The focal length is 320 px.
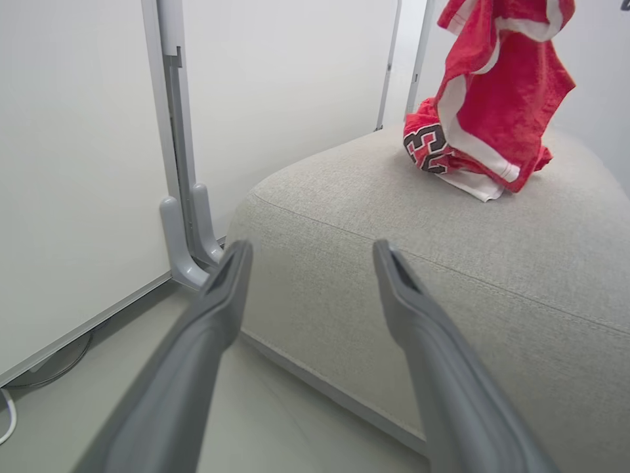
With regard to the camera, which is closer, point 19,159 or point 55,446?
point 19,159

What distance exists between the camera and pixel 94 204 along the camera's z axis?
502mm

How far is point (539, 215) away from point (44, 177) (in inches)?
24.92

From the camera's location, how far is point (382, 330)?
34.8cm

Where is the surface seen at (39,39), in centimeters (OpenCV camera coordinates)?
(-33.5, -23.9, 37.1)

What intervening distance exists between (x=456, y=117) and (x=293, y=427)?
1.634 feet

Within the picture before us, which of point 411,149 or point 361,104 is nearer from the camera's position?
point 411,149

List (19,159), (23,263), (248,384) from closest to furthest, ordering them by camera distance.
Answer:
(19,159)
(23,263)
(248,384)

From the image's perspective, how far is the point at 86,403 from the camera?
1.688 ft

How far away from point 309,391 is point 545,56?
57.5 centimetres

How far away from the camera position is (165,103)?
54.7cm

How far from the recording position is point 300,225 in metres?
0.392

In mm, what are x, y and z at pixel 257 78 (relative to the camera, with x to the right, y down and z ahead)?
(-131, -362, 722)

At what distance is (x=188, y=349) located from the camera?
69 millimetres

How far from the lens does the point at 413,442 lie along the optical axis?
41.0cm

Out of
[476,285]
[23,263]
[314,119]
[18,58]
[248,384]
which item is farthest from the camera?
[314,119]

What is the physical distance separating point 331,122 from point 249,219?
2.510ft

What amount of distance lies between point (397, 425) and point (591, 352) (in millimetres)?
242

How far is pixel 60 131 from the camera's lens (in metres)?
0.427

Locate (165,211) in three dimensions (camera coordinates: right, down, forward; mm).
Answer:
(-288, -48, 619)

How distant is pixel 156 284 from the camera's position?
66.8 cm

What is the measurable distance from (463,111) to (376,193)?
0.138 meters
